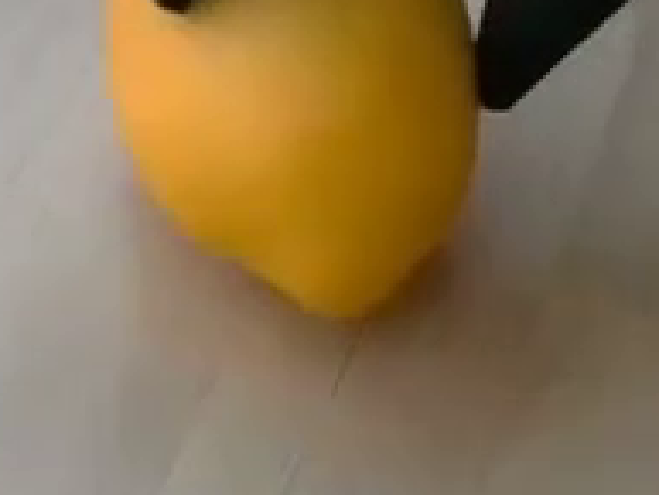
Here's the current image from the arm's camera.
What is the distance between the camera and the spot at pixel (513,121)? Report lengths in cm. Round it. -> 22 centimeters
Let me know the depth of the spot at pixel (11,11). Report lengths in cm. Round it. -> 23 centimeters
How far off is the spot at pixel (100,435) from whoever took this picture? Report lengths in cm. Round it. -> 18 centimeters
